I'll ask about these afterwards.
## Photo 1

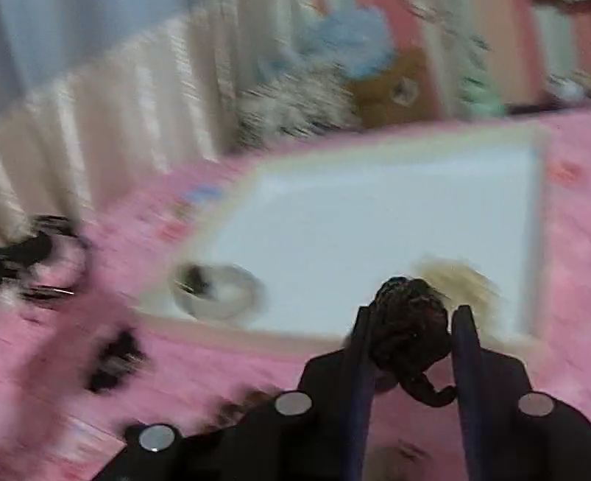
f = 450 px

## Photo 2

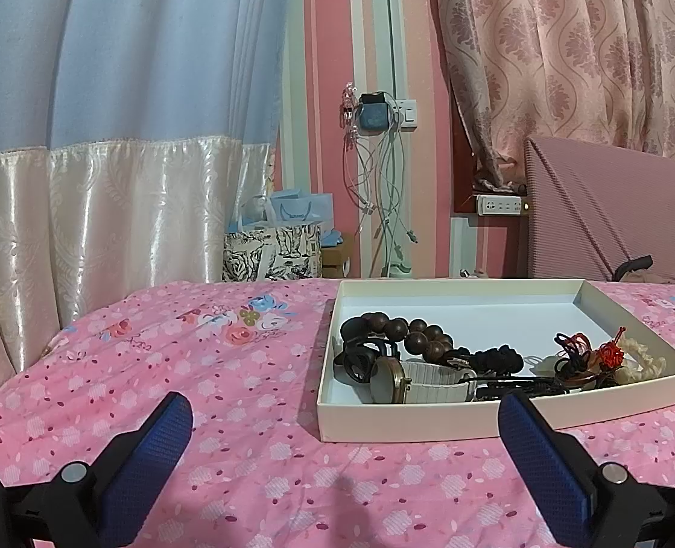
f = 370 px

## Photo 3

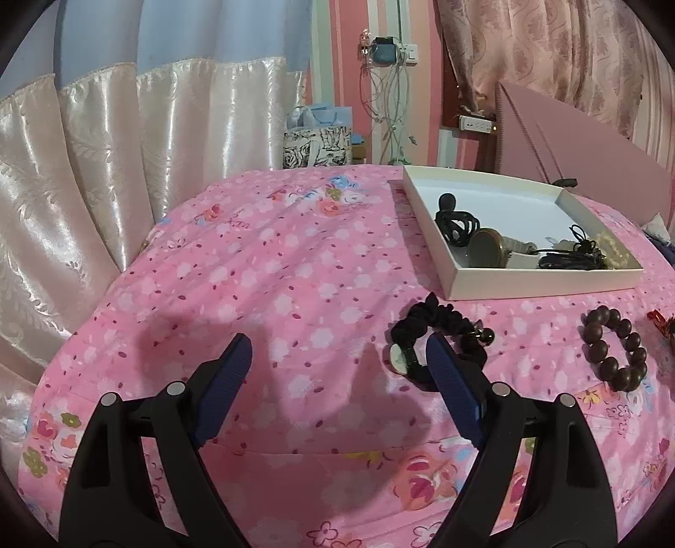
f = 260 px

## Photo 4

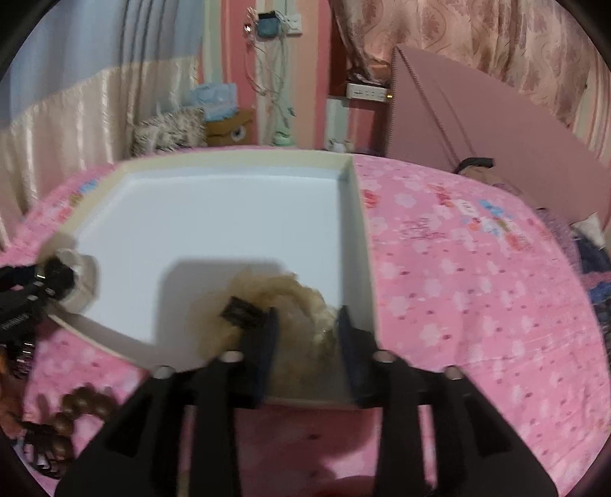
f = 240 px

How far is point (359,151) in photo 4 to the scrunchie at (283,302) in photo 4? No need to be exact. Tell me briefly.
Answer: approx 0.93 m
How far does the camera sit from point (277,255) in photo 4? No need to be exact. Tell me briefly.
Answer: The camera is 0.18 m from point (277,255) in photo 4.
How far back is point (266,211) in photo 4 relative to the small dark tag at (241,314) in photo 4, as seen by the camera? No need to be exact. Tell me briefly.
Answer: 0.10 m farther.
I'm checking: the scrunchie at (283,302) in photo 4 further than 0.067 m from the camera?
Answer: yes
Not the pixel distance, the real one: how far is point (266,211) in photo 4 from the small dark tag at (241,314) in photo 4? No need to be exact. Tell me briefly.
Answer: It comes to 0.12 m.
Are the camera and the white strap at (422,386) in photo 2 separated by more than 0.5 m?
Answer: no
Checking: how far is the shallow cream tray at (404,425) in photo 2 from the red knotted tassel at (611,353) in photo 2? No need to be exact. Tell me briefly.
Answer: Around 0.20 m.
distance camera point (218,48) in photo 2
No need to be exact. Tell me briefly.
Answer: It's 0.57 m away.
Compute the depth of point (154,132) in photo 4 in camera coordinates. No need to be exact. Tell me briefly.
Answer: Close to 0.51 m.
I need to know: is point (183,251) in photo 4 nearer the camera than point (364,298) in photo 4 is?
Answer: no
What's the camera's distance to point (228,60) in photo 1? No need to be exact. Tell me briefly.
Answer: Looks like 0.87 m.
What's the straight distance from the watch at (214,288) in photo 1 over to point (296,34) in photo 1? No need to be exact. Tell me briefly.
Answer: About 1.01 m apart.
